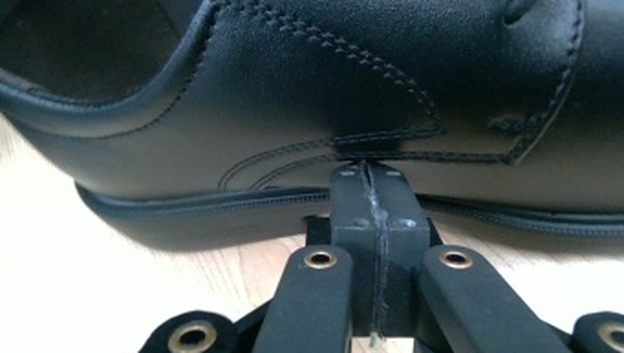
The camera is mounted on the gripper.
Locate the shoe with one point.
Answer:
<357, 66>
Compare the depth of the spot at <423, 10> and the spot at <43, 297>. Which is farther?
Answer:
the spot at <43, 297>
